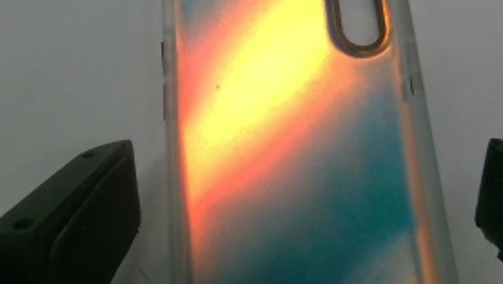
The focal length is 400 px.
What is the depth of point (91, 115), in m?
0.12
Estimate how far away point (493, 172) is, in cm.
8.4
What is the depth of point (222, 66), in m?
0.12
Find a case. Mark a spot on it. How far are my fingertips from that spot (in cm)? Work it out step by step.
Where the fingertips would meet: pixel (301, 159), depth: about 11.4 cm
Case: pixel (313, 266), depth: about 11.0 cm
Forward = object depth - fingertip depth = 11.0 - 11.4 = -0.4 cm
Right of the fingertips: about 0.3 cm
Down from the fingertips: about 3.0 cm
Distance = sqrt(forward^2 + right^2 + down^2) = sqrt((-0.4)^2 + 0.3^2 + 3.0^2) = 3.0 cm
